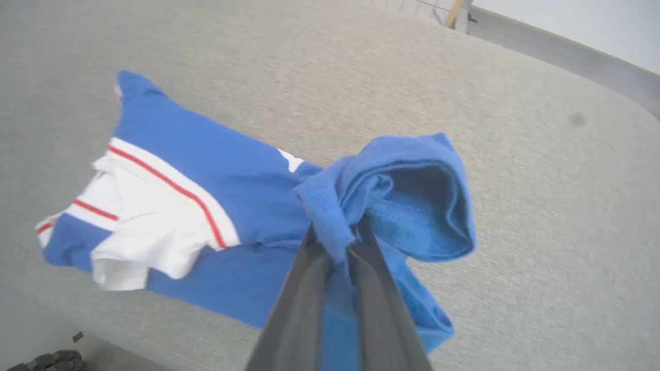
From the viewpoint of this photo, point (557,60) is 36 inches away.
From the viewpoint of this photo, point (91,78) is 11 inches away.
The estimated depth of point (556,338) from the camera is 9 inches.
